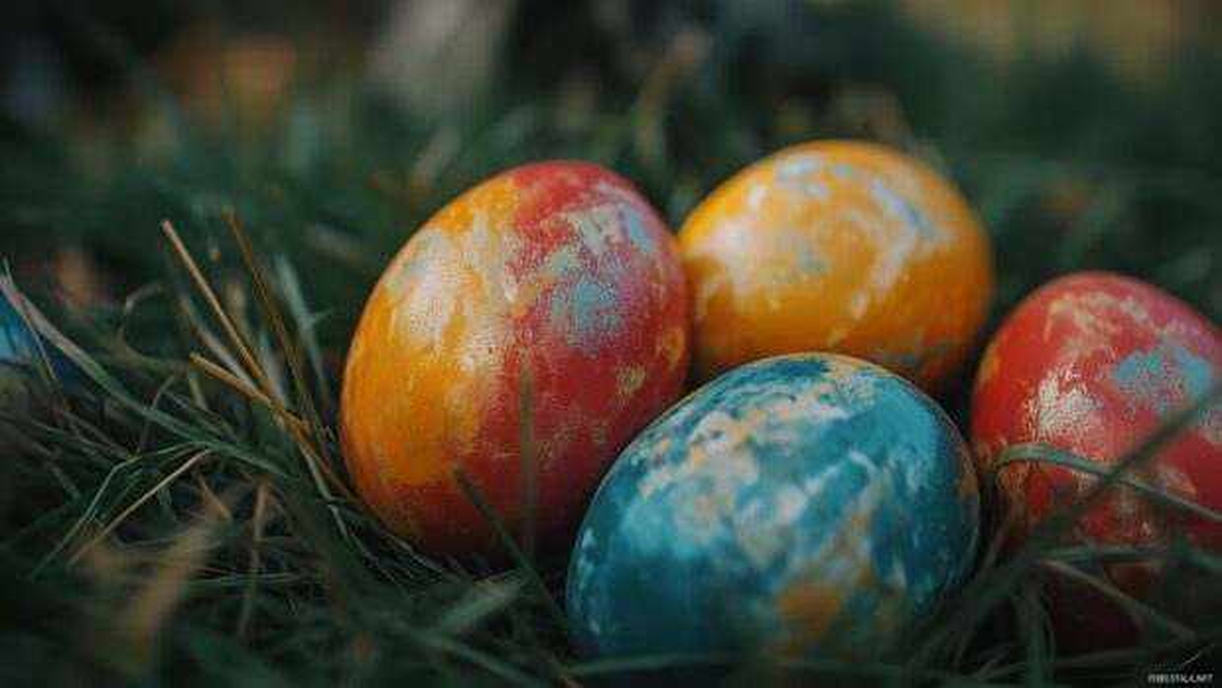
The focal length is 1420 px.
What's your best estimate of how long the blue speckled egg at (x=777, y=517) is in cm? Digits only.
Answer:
5.2
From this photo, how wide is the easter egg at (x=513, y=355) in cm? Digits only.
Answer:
4.0
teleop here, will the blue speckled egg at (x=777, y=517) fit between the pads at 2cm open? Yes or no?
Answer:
no
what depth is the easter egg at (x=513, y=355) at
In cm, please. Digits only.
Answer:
18.8
